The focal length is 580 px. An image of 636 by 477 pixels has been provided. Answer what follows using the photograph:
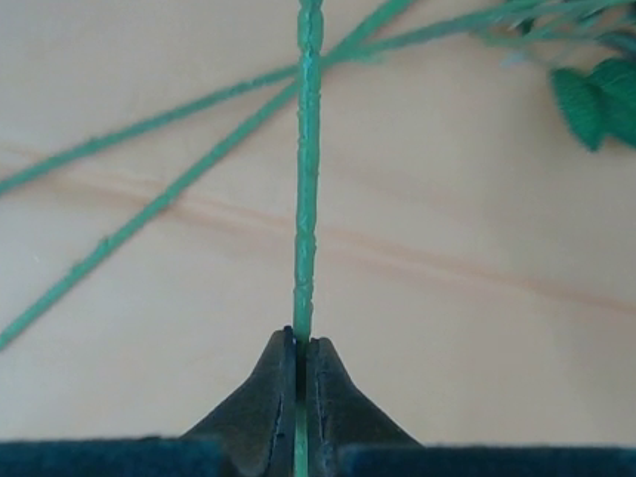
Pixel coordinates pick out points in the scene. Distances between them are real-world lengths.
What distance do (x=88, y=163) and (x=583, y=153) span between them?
8.76 inches

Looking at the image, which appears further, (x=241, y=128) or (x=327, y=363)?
(x=241, y=128)

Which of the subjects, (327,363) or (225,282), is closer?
(327,363)

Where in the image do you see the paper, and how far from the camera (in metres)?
(43, 39), 0.255 metres

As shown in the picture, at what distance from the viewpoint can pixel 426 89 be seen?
0.262 m

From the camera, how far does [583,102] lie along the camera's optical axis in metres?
0.250

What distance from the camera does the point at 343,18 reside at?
259mm

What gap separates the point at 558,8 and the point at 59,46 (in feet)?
0.705

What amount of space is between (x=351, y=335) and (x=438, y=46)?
135 mm

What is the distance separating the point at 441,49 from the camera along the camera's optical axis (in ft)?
0.858

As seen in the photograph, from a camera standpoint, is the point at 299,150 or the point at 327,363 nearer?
the point at 327,363

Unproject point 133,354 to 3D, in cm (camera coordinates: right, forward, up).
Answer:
(-8.5, 26.4, -5.4)

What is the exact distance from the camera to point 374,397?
27.0 centimetres

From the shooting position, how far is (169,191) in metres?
0.257

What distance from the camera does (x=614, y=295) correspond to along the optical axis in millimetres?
271

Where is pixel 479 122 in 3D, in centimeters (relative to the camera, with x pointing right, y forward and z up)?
(7.2, 26.4, 5.2)

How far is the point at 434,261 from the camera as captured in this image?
26.7cm

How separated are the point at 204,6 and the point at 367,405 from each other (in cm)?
21.4
